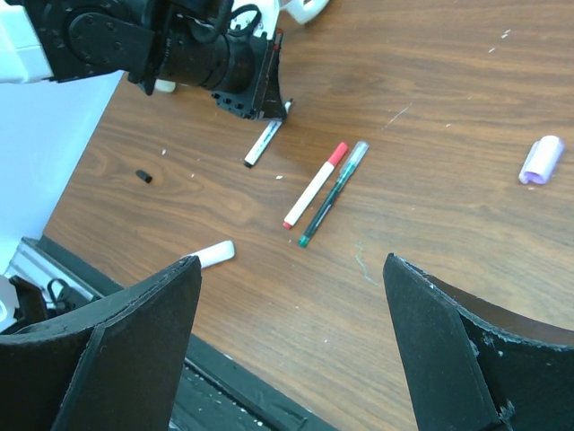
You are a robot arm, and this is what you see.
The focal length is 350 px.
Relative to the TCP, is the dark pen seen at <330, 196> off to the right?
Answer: Yes.
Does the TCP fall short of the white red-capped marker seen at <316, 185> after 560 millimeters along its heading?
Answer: No.
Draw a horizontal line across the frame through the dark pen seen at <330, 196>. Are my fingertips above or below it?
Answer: The fingertips appear below the dark pen seen at <330, 196> in the frame.
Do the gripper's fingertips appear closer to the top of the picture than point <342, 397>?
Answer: Yes.
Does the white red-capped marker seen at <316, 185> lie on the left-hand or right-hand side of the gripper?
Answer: Right, that's it.
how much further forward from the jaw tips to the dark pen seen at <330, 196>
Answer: 203 millimeters in the pointing direction.
